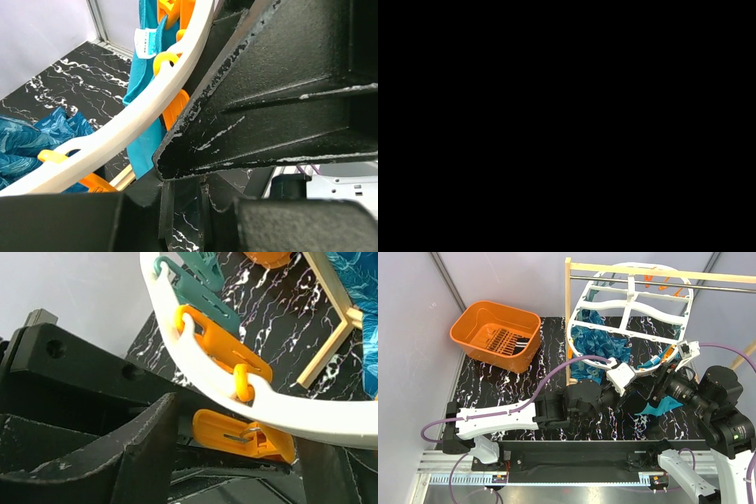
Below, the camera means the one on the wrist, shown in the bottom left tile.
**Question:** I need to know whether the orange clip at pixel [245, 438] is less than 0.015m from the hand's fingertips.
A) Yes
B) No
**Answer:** B) No

